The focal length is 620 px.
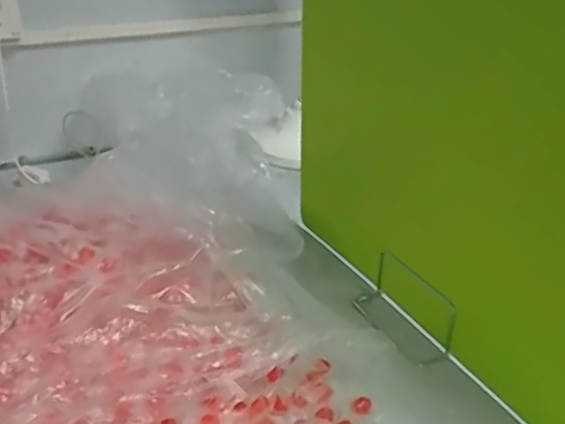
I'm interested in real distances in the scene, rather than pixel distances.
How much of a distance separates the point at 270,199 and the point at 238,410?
0.550m

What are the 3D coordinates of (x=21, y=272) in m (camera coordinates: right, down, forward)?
(-0.318, 0.073, 0.756)

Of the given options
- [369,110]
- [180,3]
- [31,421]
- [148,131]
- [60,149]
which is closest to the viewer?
[31,421]

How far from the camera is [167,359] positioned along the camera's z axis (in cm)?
69.5

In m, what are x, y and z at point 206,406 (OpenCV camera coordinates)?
(-0.080, 0.204, 0.646)

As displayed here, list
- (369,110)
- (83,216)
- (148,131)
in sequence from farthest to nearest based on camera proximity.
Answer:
(148,131)
(83,216)
(369,110)

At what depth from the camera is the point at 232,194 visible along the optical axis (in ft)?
3.574

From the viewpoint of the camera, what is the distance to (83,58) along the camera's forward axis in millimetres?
1209

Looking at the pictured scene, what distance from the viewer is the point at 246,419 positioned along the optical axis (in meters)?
0.657

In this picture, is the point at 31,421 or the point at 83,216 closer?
the point at 31,421

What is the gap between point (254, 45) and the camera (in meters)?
1.333

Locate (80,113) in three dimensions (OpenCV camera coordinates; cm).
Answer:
(-41.0, -19.9, 125.4)

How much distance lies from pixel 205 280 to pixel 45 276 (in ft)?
0.640

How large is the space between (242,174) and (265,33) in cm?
40.1

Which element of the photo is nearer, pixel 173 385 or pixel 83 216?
pixel 173 385

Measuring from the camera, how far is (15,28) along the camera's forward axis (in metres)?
1.125

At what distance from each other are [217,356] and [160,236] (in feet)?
0.791

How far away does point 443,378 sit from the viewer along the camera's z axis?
0.736m

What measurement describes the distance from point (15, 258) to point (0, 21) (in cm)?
53.9

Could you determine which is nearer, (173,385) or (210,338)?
(173,385)

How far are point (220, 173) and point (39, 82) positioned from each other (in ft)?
1.421

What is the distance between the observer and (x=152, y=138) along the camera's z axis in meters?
1.096

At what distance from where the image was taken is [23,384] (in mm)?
630
